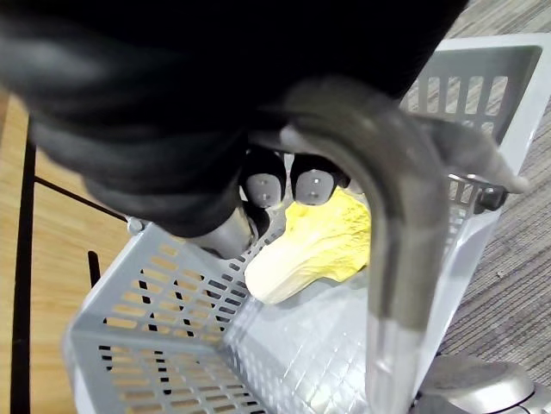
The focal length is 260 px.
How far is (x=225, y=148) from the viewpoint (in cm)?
6.2

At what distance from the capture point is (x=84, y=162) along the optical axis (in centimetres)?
5.5

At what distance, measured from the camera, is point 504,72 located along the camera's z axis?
0.18m

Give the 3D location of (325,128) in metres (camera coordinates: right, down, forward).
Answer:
(0.013, -0.021, 0.061)

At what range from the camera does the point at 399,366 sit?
9.3cm

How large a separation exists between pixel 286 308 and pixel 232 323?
0.07 meters

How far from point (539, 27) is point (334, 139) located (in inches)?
40.00

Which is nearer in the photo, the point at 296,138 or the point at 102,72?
the point at 102,72

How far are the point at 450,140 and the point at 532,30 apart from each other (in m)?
0.95

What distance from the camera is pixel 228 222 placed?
84 millimetres

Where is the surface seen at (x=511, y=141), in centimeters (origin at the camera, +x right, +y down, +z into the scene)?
(12.7, -3.9, 13.4)

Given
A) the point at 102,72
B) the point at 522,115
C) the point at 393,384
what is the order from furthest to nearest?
the point at 522,115 → the point at 393,384 → the point at 102,72

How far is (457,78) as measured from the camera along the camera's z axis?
8.27 inches

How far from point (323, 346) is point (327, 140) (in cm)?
30.0

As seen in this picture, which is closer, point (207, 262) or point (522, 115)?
point (522, 115)

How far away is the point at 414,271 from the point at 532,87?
15.7 cm

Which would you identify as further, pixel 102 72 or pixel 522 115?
pixel 522 115

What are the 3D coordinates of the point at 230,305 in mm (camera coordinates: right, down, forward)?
(-48, 110, 323)

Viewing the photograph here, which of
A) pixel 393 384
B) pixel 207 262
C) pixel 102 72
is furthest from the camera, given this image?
pixel 207 262

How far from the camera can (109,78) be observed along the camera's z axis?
0.139 feet

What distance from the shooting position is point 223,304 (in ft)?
1.04

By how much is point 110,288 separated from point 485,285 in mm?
563

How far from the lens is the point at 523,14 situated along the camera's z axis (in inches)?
26.41
